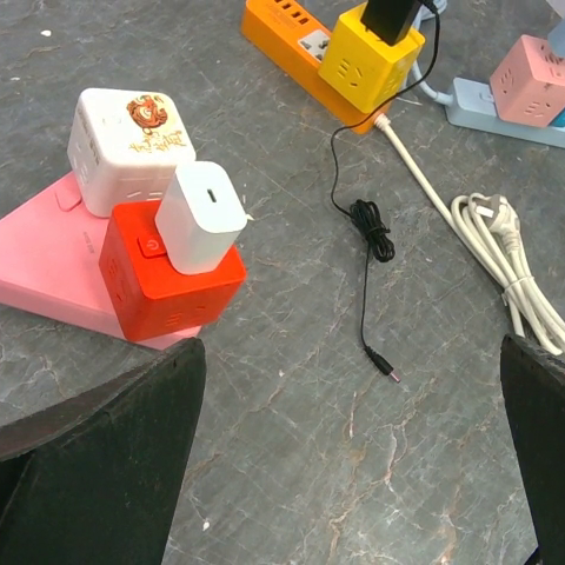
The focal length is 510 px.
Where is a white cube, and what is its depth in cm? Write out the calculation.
Location: (130, 140)
Opposite edges: (70, 162), (182, 124)
Size in pixels = sqrt((182 - 70)**2 + (162 - 124)**2) = 118 px
True size ~ 7.3 cm
Distance = focal length * true size / size in pixels = 510 * 7.3 / 118 = 31.6 cm
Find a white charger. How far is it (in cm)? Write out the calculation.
Location: (201, 212)
Opposite edges: (180, 166), (217, 263)
Size in pixels = sqrt((217 - 180)**2 + (263 - 166)**2) = 104 px
True size ~ 5.2 cm
Distance = focal length * true size / size in pixels = 510 * 5.2 / 104 = 25.5 cm
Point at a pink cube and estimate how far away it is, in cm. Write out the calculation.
Location: (534, 81)
Opposite edges: (502, 62), (562, 109)
Size in pixels = sqrt((562 - 502)**2 + (109 - 62)**2) = 76 px
True size ~ 7.7 cm
Distance = focal length * true size / size in pixels = 510 * 7.7 / 76 = 51.7 cm
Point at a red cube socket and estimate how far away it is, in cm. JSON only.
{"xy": [167, 300], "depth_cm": 26.4}
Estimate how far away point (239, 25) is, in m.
0.489
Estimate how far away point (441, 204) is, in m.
0.472
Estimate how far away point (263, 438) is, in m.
0.338
